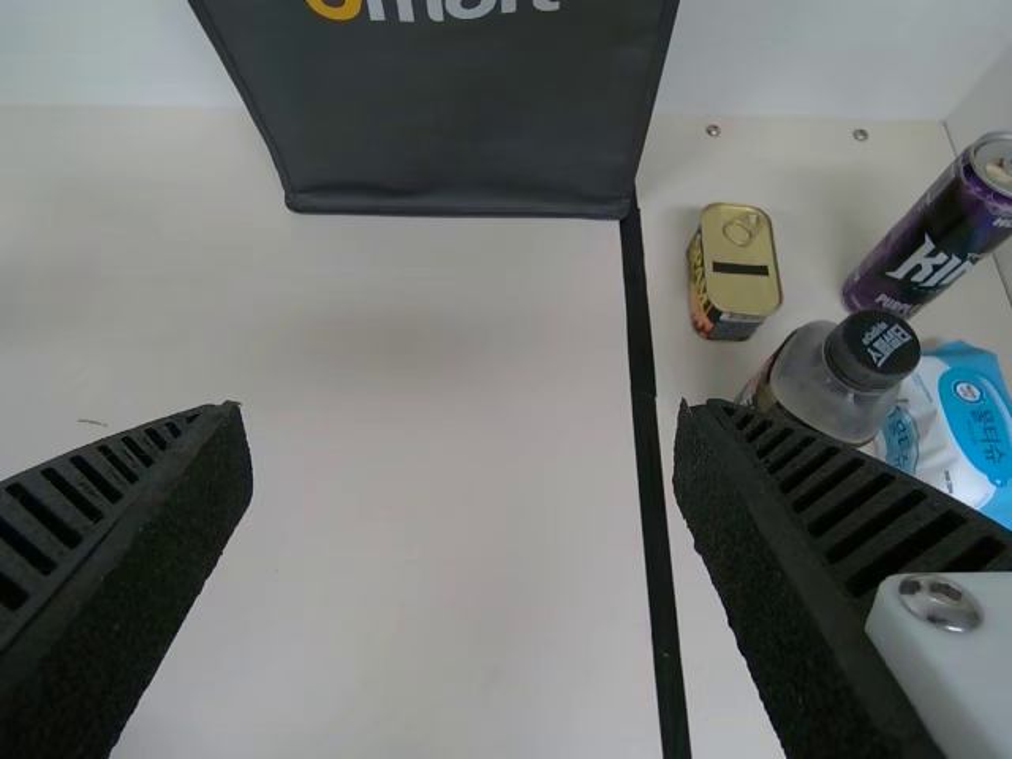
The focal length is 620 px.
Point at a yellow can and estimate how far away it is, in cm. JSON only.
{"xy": [737, 261], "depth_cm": 47.4}
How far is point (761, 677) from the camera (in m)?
0.078
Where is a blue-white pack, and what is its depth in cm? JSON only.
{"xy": [962, 430], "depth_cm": 41.3}
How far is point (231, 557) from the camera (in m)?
0.421
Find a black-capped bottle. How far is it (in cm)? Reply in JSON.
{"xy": [838, 381], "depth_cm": 31.8}
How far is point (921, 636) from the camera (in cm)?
5.8
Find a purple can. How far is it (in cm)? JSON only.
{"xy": [933, 237], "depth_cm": 41.6}
